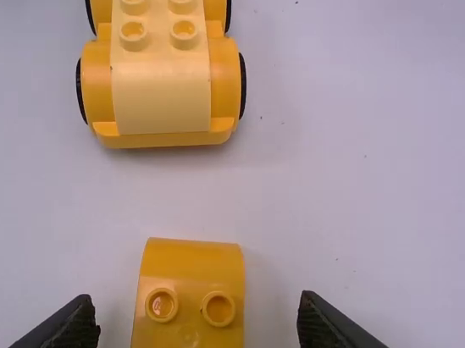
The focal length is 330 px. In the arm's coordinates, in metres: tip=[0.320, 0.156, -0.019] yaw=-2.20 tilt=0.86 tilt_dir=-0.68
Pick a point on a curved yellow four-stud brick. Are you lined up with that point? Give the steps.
Curved yellow four-stud brick: at (188, 338)
Where the gripper would land if it went straight down: (197, 311)
Gap right in the picture ≈ -0.002 m
Gap up in the picture ≈ -0.007 m
Picture right, in the arm's axes = (cos(yaw), sin(yaw)) = (cos(-2.20), sin(-2.20)) = (-0.589, -0.808)
Picture up, in the arm's axes = (-sin(yaw), cos(yaw)) = (0.808, -0.589)
Move = gap right · picture right + gap up · picture up = -0.002 · (-0.589, -0.808) + (-0.007) · (0.808, -0.589) = (-0.004, 0.006) m
New position = tip + move = (0.320, 0.156) + (-0.004, 0.006) = (0.316, 0.162) m
Distance to move = √((-0.004)² + 0.006²) = 0.007 m
Lined up (within 0.02 m)? 0.007 < 0.02, so yes
